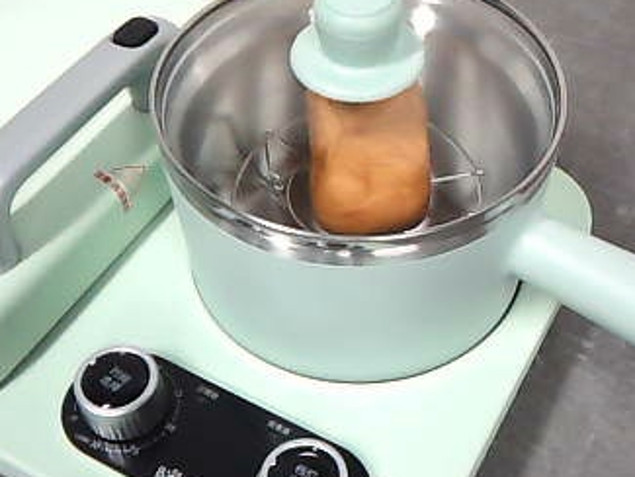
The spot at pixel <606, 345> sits 17.2 inches from the camera.
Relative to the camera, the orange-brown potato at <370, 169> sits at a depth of 13.3 inches.
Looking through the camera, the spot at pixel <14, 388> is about 14.4 inches away.
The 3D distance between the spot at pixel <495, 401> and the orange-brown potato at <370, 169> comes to 4.3 inches.
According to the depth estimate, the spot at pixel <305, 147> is 15.9 inches from the camera.
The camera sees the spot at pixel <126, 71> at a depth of 15.2 inches.
